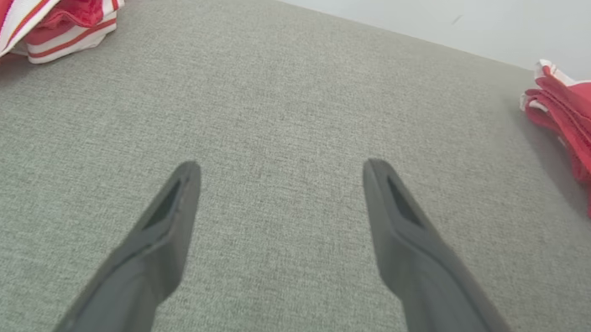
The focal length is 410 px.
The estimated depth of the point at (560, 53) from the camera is 0.681 meters.
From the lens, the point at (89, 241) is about 0.185 meters away.
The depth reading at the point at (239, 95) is 0.280 meters.
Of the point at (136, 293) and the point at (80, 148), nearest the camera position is the point at (136, 293).
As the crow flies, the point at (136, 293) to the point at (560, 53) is 0.798 meters.
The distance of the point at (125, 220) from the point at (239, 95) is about 0.121 meters.
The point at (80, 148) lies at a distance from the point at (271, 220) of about 0.113 meters.
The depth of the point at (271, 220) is 0.216 meters.
